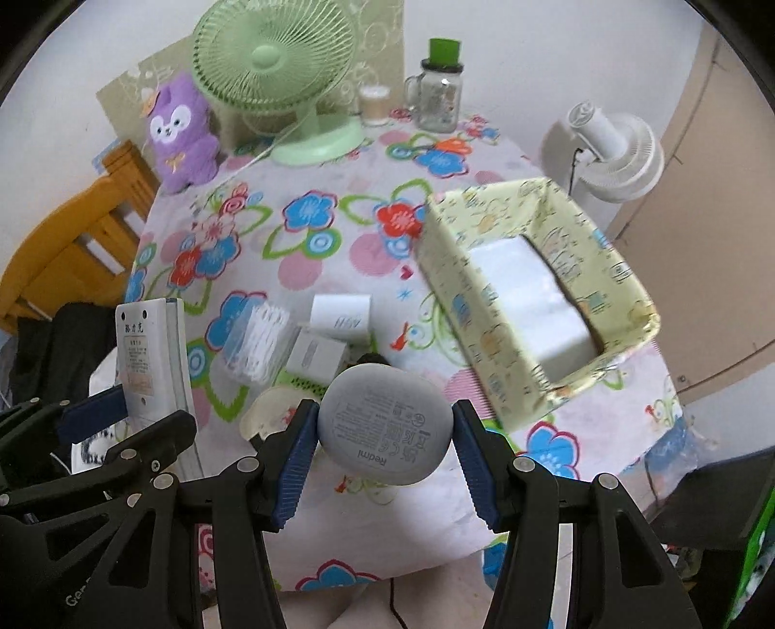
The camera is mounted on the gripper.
From this photo, how wide is the grey oval earbud case located at (385, 424)?

Somewhere near 5.1 centimetres.

Depth estimate for the yellow patterned box located at (489, 310), please.

Its depth is about 19.8 centimetres.

Nearer to camera: the purple plush toy located at (182, 131), or the white charger block located at (339, 317)?

The white charger block is closer.

So how far away from us is the grey oval earbud case located at (385, 424) in this picture?

10.5 centimetres or so.

Camera distance of the small cup located at (376, 104)?

43.0 centimetres, roughly.

